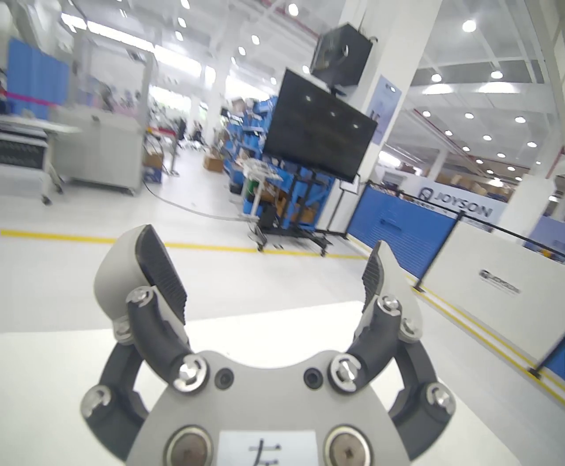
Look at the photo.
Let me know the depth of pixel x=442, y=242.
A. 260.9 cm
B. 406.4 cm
A. 260.9 cm

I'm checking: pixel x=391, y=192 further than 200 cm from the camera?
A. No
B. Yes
B. Yes

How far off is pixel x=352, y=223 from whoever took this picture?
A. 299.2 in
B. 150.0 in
B. 150.0 in

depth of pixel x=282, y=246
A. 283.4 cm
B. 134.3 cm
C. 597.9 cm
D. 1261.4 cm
A. 283.4 cm

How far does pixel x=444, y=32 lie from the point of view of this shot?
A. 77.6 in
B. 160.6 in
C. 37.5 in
B. 160.6 in

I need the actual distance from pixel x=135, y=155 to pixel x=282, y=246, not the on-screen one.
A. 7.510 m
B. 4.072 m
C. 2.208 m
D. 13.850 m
C. 2.208 m

